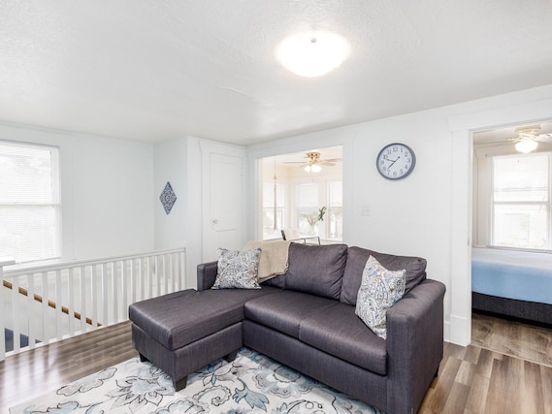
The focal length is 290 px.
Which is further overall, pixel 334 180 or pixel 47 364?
pixel 334 180

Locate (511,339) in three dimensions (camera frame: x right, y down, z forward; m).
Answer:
(2.35, 1.33, 2.91)

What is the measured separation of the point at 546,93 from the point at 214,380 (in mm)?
3492

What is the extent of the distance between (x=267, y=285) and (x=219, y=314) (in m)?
0.82

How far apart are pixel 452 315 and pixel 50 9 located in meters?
3.76

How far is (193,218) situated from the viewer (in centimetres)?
416

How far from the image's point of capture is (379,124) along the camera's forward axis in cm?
336

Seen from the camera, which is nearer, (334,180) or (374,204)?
(374,204)

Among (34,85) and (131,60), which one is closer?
(131,60)

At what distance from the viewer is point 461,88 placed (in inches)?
96.6

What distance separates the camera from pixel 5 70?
2074 millimetres

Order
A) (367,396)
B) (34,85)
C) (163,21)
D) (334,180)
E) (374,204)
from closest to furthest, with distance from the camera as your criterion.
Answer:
1. (163,21)
2. (367,396)
3. (34,85)
4. (374,204)
5. (334,180)

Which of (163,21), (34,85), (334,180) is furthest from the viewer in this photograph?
(334,180)

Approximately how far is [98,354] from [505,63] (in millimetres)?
3983

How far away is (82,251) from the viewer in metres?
4.00

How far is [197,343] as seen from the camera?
7.26 ft

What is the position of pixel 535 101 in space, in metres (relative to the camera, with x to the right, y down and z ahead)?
(2.15, -0.88, 2.43)

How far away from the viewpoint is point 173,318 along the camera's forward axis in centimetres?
222

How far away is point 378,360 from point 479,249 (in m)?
3.57

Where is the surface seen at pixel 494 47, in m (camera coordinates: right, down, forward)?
(1.34, -0.98, 1.80)

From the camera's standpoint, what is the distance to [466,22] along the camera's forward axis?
1.55 meters

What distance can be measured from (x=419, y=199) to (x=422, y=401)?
186cm

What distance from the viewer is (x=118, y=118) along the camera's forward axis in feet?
10.9
